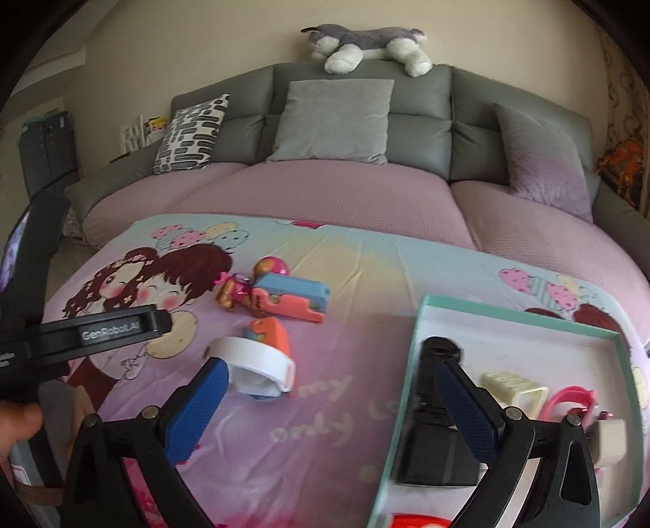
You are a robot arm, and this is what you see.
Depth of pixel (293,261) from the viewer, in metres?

0.312 metres

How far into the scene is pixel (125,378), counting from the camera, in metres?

0.176 metres

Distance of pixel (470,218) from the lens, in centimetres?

51.1 centimetres

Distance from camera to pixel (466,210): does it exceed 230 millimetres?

Yes

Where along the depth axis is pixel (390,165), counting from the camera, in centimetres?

72.5 centimetres

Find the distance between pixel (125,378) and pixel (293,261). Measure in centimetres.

24.4 centimetres

